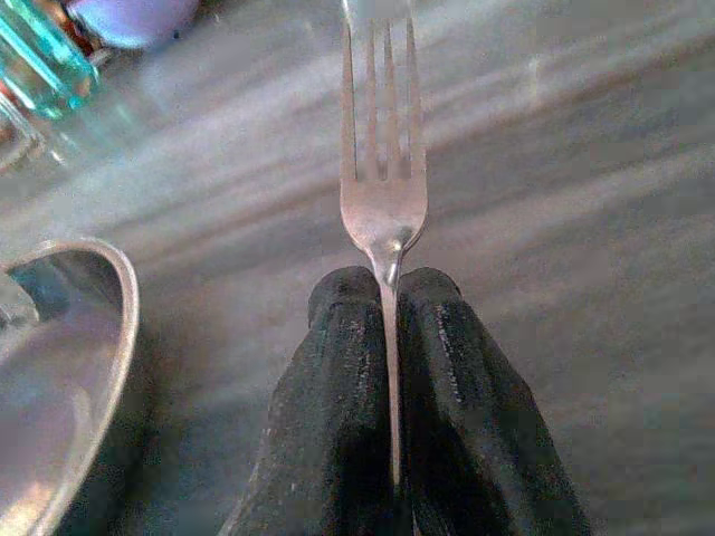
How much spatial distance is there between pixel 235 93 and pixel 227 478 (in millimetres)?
234

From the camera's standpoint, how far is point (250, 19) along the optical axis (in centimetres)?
37.6

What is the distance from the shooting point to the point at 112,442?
0.111 metres

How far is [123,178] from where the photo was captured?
27.1 cm

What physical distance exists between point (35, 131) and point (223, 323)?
0.367 m

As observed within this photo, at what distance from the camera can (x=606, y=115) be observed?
12.7 centimetres

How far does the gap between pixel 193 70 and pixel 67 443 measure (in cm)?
29.8

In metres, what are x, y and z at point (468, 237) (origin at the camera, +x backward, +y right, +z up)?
(-0.121, 0.030, 0.007)

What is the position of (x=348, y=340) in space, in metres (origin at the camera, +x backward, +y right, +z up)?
(-0.068, -0.001, -0.012)

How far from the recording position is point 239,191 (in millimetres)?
194

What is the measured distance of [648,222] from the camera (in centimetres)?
10.2

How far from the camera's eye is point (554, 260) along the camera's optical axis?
0.107m

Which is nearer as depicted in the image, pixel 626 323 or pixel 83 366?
pixel 626 323

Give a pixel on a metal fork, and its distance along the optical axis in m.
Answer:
(383, 169), 0.126 m

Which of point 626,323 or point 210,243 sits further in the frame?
point 210,243

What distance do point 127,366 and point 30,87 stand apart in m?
0.421

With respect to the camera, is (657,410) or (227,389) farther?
(227,389)

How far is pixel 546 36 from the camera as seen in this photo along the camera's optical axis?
0.542 ft
